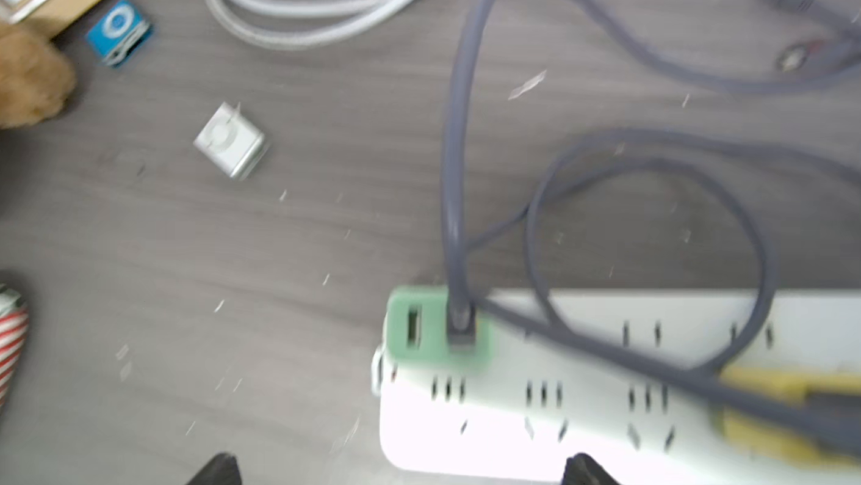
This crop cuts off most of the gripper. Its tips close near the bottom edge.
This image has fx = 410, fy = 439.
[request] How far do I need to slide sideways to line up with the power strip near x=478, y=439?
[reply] Right by 3.0 centimetres
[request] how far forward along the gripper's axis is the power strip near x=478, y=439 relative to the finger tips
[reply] Approx. 6.1 centimetres
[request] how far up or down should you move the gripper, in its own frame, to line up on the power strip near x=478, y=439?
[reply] Down by 6.5 centimetres
